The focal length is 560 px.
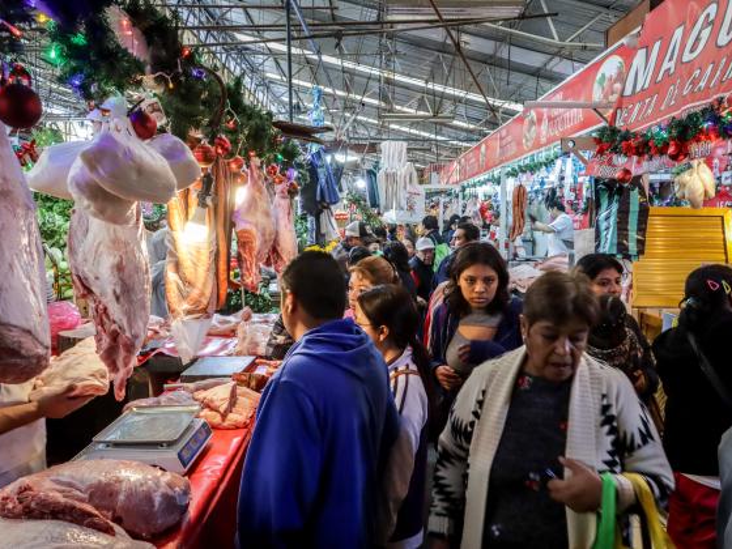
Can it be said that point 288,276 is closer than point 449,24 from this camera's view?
Yes

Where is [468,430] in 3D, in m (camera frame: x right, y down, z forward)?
(0.36, 0.55, 1.99)

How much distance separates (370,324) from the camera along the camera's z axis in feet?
9.06

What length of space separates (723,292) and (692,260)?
3542 millimetres

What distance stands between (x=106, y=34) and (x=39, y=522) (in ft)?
4.56

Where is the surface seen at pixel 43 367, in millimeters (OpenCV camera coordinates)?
(-719, 209, 1241)

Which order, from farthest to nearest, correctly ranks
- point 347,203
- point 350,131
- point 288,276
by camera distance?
point 350,131 > point 347,203 > point 288,276

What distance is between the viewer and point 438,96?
1773 cm

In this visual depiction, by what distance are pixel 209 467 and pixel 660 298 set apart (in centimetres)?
491

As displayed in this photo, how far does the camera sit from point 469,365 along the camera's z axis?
3.07 m

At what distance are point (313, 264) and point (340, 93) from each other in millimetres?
17985

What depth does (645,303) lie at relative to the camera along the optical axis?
5.65m

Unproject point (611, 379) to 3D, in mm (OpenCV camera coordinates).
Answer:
(797, 342, 1854)

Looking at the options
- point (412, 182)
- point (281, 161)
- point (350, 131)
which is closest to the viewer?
point (281, 161)

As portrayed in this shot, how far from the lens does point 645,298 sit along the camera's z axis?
18.7 ft

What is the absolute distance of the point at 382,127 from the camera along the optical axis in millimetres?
22396

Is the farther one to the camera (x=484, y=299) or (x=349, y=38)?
(x=349, y=38)

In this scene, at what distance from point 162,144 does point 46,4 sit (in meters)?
0.81

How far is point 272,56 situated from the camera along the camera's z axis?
15389 millimetres

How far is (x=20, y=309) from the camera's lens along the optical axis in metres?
1.15

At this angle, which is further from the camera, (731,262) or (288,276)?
(731,262)

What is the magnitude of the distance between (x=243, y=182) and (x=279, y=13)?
1036cm

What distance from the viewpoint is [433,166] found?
27521 millimetres
